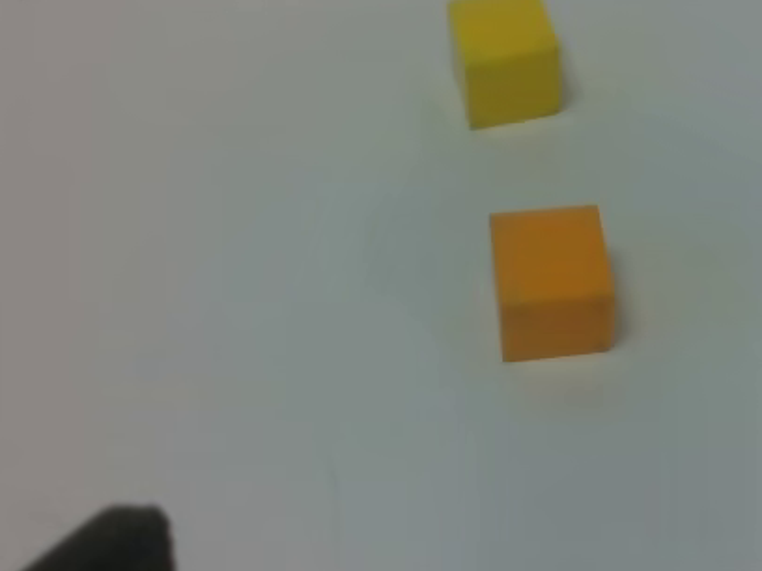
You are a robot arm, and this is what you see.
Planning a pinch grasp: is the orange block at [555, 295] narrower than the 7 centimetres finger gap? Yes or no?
Yes.
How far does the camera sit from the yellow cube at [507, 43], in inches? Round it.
Maybe 18 inches.
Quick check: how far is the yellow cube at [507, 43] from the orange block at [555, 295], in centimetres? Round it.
Around 13 centimetres, point to point.
